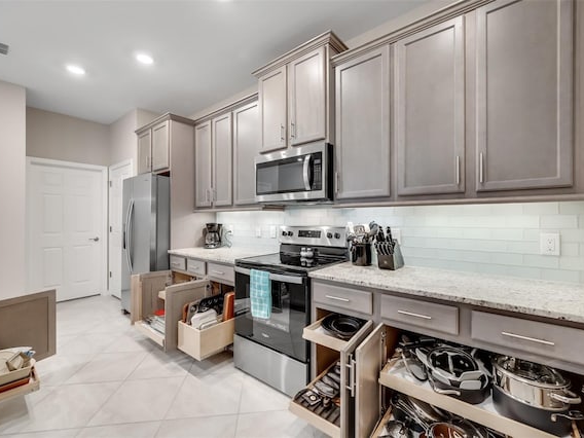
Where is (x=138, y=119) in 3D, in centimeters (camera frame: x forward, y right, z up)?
(376, -212, 138)

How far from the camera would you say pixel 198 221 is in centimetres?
346

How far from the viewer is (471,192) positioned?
144 cm

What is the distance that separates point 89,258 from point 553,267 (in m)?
5.47

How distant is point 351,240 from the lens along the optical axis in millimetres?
1973

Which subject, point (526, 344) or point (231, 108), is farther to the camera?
point (231, 108)

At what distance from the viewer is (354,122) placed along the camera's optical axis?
6.14 feet

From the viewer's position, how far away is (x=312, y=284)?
5.73ft

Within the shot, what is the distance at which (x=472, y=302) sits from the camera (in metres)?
1.16

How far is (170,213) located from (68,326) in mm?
1716

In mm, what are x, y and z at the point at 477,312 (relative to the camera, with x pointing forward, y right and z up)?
(1169, 830, -415)

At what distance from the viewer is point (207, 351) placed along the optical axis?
2089mm

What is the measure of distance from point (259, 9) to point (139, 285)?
2.59m

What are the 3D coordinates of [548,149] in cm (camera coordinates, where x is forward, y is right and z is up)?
(123, 121, 33)

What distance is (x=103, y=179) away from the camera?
14.4 feet

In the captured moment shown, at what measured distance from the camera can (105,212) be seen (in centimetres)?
439

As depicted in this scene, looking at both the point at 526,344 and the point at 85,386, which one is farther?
the point at 85,386

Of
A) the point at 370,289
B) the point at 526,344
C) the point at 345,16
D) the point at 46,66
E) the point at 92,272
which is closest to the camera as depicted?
the point at 526,344

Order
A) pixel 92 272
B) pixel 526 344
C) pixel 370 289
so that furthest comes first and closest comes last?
pixel 92 272 > pixel 370 289 > pixel 526 344

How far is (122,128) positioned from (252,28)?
2.93 metres

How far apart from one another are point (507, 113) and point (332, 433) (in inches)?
73.3

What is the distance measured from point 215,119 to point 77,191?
9.09 ft

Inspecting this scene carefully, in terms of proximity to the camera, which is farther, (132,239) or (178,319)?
(132,239)
